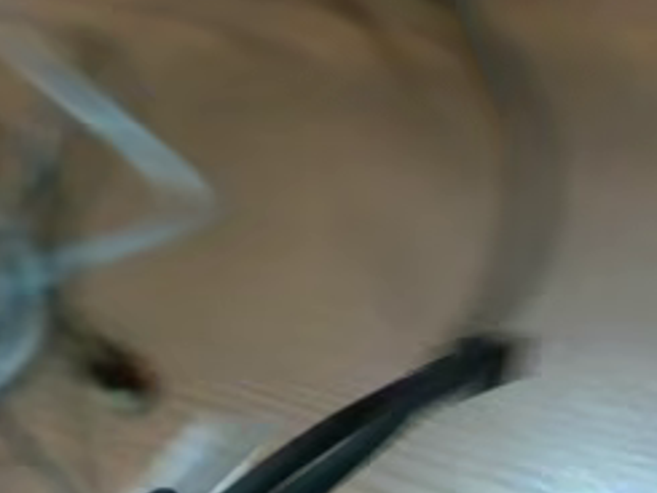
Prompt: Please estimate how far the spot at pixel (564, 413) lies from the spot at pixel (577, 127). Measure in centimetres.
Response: 9.0 centimeters

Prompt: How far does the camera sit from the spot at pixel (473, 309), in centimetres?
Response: 28.6 centimeters

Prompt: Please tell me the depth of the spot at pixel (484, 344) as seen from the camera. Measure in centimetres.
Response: 28.3 centimeters

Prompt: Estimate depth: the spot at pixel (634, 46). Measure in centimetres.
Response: 25.5 centimeters

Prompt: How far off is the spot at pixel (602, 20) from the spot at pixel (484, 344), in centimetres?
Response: 11.0 centimeters

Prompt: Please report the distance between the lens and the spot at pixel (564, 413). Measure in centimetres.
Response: 26.6 centimeters

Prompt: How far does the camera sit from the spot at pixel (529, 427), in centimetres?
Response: 27.3 centimeters

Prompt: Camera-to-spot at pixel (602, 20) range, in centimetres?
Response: 26.1 centimeters

